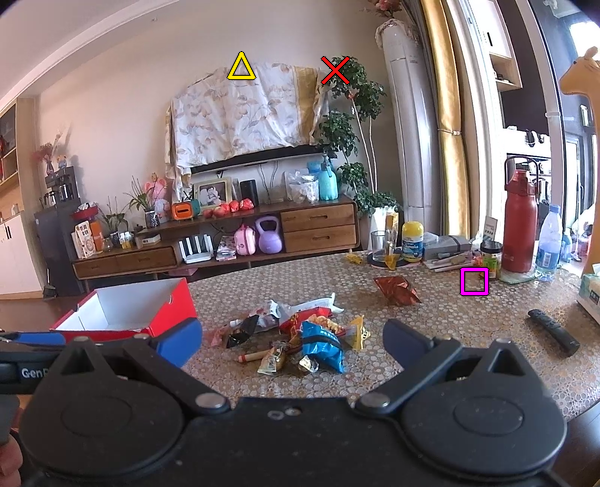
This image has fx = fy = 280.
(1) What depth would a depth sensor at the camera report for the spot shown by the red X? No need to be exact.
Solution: 1.6 metres
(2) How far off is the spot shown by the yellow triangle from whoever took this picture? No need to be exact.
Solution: 1.7 metres
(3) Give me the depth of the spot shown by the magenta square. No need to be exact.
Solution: 0.6 metres
